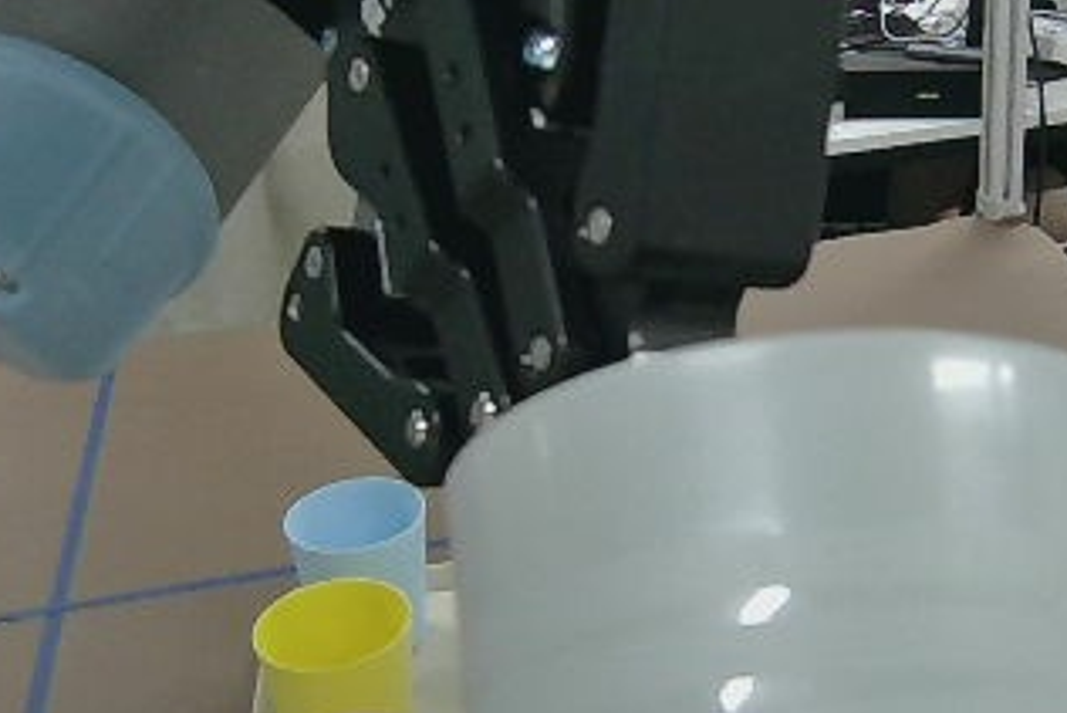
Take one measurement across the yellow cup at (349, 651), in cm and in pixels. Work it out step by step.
Actual size: about 7.6 cm
Edges: (262, 662), (410, 645)
Apparent size = sqrt((410 - 262)^2 + (662 - 645)^2) = 149 px
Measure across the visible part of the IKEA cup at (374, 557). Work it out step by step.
Actual size: about 6.8 cm
Edges: (295, 557), (423, 557)
Apparent size = 423 - 295 = 128 px
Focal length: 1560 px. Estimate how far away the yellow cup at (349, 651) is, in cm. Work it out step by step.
Depth = focal length * actual size / apparent size = 1560 * 7.6 / 149 = 79.6 cm
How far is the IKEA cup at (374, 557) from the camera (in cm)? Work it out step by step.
Depth = focal length * actual size / apparent size = 1560 * 6.8 / 128 = 82.9 cm
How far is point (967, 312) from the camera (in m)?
1.25
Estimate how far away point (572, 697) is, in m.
0.15
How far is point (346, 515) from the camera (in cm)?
86.6
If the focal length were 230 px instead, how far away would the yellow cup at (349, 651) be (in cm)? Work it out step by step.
Depth = focal length * actual size / apparent size = 230 * 7.6 / 149 = 11.7 cm
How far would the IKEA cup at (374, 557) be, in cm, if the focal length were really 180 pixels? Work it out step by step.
Depth = focal length * actual size / apparent size = 180 * 6.8 / 128 = 9.6 cm
